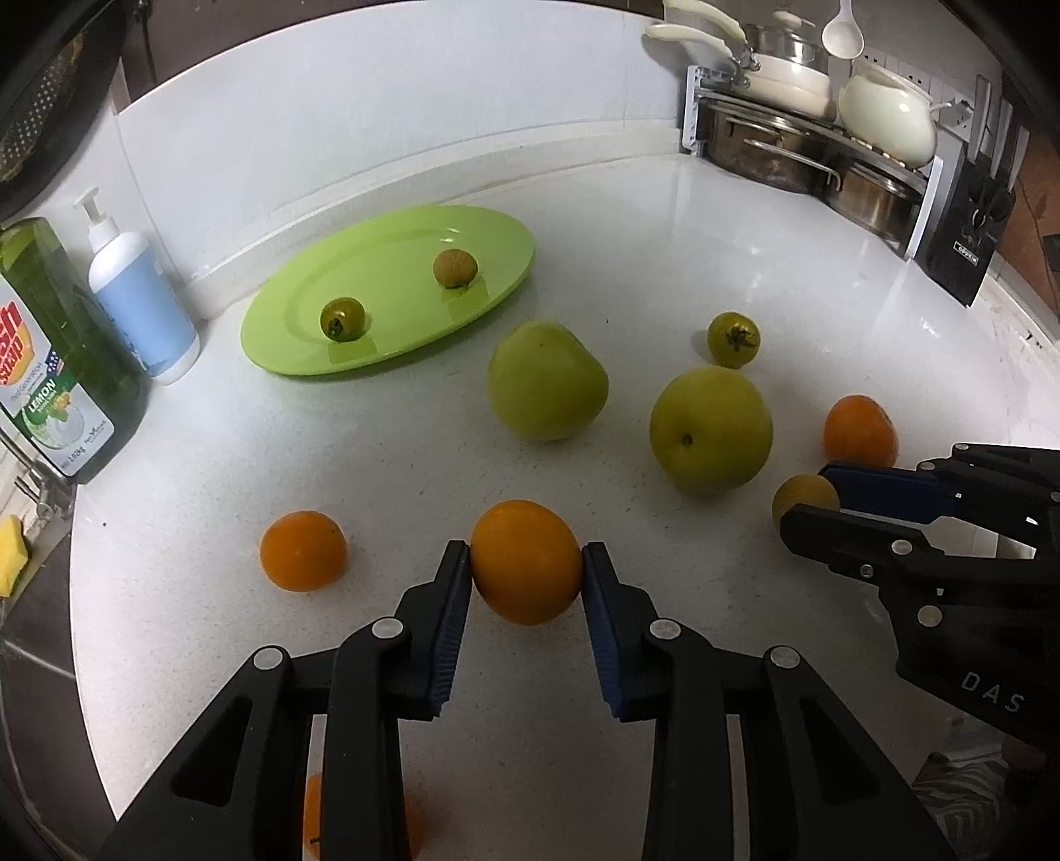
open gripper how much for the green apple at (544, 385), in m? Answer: approximately 0.043 metres
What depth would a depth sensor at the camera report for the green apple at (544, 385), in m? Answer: approximately 0.149 metres
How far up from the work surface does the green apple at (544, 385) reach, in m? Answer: approximately 0.046 metres
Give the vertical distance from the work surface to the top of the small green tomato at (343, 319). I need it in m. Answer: approximately 0.030 metres
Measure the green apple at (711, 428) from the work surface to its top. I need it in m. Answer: approximately 0.044 metres
